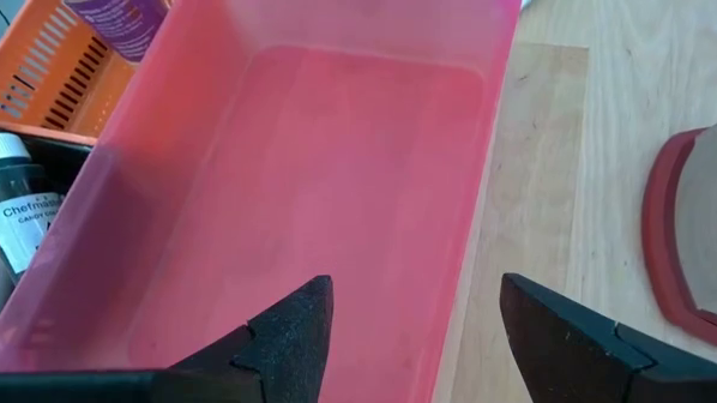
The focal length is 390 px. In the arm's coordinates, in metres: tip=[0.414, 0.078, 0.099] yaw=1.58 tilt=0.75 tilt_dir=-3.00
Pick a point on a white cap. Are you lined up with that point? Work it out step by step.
White cap: at (8, 148)
Spot straight below the gripper: (423, 331)
Offset right in the picture ≈ -0.213 m
Offset up in the picture ≈ 0.091 m
Picture right, in the arm's axes = (cos(yaw), sin(yaw)) = (cos(1.58), sin(1.58)) = (-0.009, 1.000)
Picture up, in the arm's axes = (-sin(yaw), cos(yaw)) = (-1.000, -0.009)
Move = offset right × picture right + offset up × picture up = -0.213 × (-0.009, 1.000) + 0.091 × (-1.000, -0.009) = (-0.089, -0.214) m
Goal = tip + move = (0.414, 0.078) + (-0.089, -0.214) = (0.325, -0.136) m
Length of the move = √((-0.089)² + (-0.214)²) = 0.232 m
Lined up (within 0.02 m)? 0.232 ≥ 0.02, so no
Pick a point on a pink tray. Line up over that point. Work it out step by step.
Pink tray: at (283, 169)
Spot straight below the gripper: (423, 331)
Offset right in the picture ≈ -0.084 m
Offset up in the picture ≈ 0.101 m
Picture right, in the arm's axes = (cos(yaw), sin(yaw)) = (cos(1.58), sin(1.58)) = (-0.009, 1.000)
Picture up, in the arm's axes = (-sin(yaw), cos(yaw)) = (-1.000, -0.009)
Move = offset right × picture right + offset up × picture up = -0.084 × (-0.009, 1.000) + 0.101 × (-1.000, -0.009) = (-0.100, -0.085) m
Goal = tip + move = (0.414, 0.078) + (-0.100, -0.085) = (0.314, -0.007) m
Length of the move = √((-0.100)² + (-0.085)²) = 0.131 m
Lined up before the move (within 0.02 m)? 0.131 ≥ 0.02, so no
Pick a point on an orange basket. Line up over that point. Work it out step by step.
Orange basket: at (61, 76)
Spot straight below the gripper: (423, 331)
Offset right in the picture ≈ -0.239 m
Offset up in the picture ≈ 0.171 m
Picture right, in the arm's axes = (cos(yaw), sin(yaw)) = (cos(1.58), sin(1.58)) = (-0.009, 1.000)
Picture up, in the arm's axes = (-sin(yaw), cos(yaw)) = (-1.000, -0.009)
Move = offset right × picture right + offset up × picture up = -0.239 × (-0.009, 1.000) + 0.171 × (-1.000, -0.009) = (-0.169, -0.241) m
Goal = tip + move = (0.414, 0.078) + (-0.169, -0.241) = (0.245, -0.163) m
Length of the move = √((-0.169)² + (-0.241)²) = 0.294 m
Lined up before the move (within 0.02 m)? 0.294 ≥ 0.02, so no
